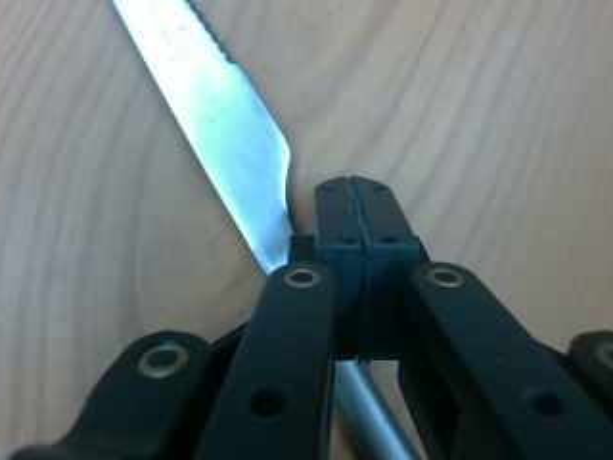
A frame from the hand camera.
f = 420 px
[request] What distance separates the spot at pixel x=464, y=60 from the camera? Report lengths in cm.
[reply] 11.6 centimeters.
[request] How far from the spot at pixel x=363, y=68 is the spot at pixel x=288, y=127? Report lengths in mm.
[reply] 27 millimeters.
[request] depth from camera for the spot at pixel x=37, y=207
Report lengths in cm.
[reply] 10.6 centimeters.
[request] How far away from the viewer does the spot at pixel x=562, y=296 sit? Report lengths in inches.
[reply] 4.6 inches.
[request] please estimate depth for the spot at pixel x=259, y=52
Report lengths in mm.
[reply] 111 millimeters.
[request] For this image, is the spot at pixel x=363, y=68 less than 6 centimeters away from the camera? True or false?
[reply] False.
